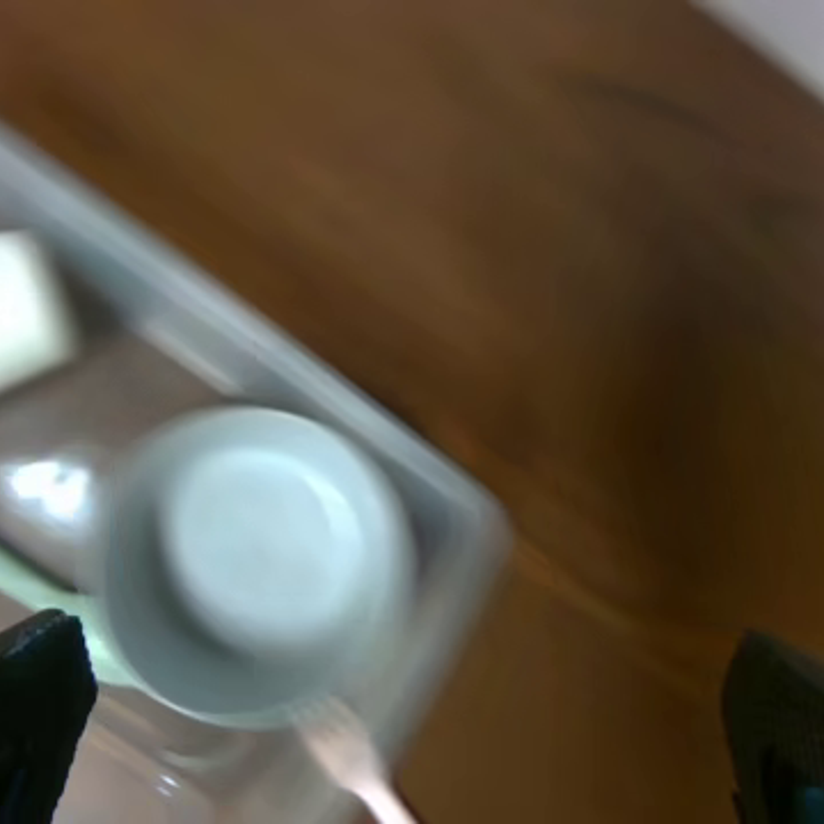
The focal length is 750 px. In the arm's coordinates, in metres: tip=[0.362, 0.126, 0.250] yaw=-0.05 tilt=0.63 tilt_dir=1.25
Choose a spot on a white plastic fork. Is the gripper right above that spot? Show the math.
White plastic fork: at (339, 751)
Spot straight below the gripper: (294, 584)
Offset right in the picture: about 0.025 m
Offset up in the picture: about -0.078 m
Picture right, in the arm's axes = (cos(yaw), sin(yaw)) = (cos(-0.05), sin(-0.05)) = (0.999, -0.050)
Picture up, in the arm's axes = (-sin(yaw), cos(yaw)) = (0.050, 0.999)
Move = offset right * picture right + offset up * picture up = 0.025 * (0.999, -0.050) + (-0.078) * (0.050, 0.999) = (0.021, -0.079) m
Goal = tip + move = (0.362, 0.126) + (0.021, -0.079) = (0.383, 0.047) m
Distance to move = sqrt(0.021^2 + (-0.079)^2) = 0.082 m
Lined up (within 0.02 m)? 0.082 >= 0.02, so no
